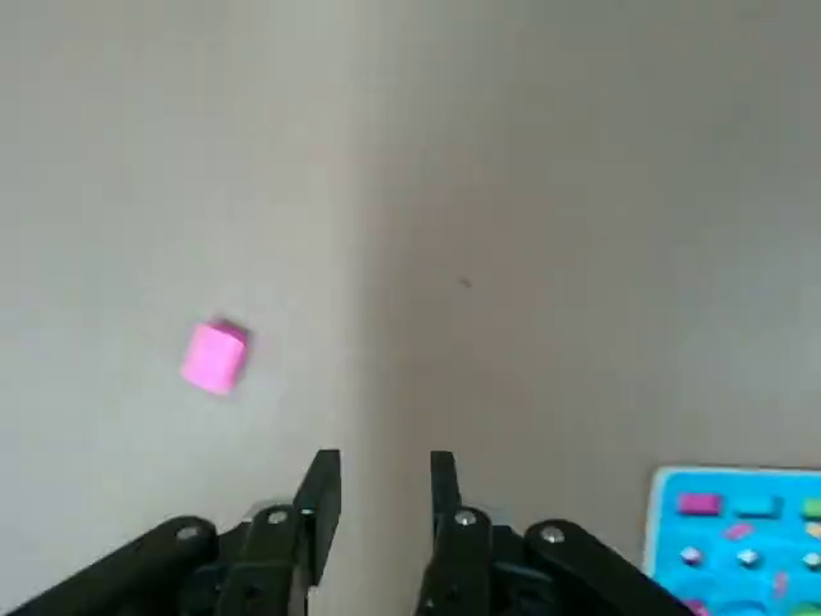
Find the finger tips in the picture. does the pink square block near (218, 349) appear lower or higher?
higher
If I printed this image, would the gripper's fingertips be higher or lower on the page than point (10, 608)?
higher
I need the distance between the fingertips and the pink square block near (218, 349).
~0.150m
